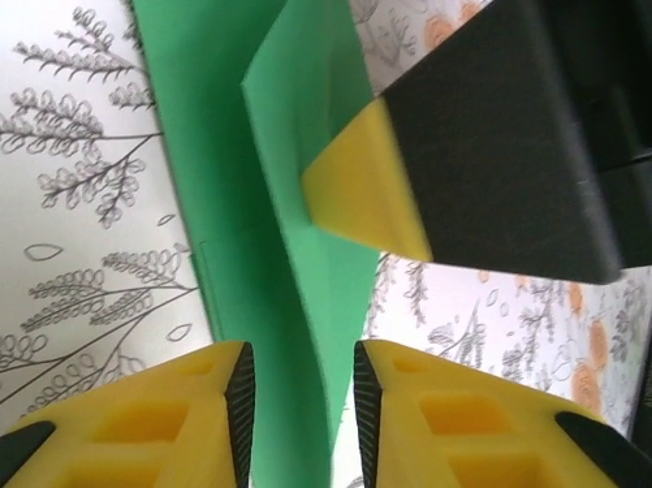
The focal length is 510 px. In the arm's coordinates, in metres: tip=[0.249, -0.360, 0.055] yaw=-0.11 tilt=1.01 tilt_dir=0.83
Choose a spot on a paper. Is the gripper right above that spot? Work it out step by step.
Paper: pixel (215, 59)
Going straight down, the gripper lands at: (190, 356)
Error right in the picture ~ 0.001 m
Error up in the picture ~ 0.080 m
Picture right, in the arm's axes = (cos(yaw), sin(yaw)) = (cos(-0.11), sin(-0.11)) = (0.994, -0.110)
Picture up, in the arm's axes = (-sin(yaw), cos(yaw)) = (0.110, 0.994)
Move = error right * picture right + error up * picture up = 0.001 * (0.994, -0.110) + 0.080 * (0.110, 0.994) = (0.010, 0.079) m
Goal = tip + move = (0.249, -0.360) + (0.010, 0.079) = (0.259, -0.281) m
Distance to move = sqrt(0.010**2 + 0.079**2) = 0.080 m
Lined up (within 0.02 m)? 0.080 >= 0.02, so no
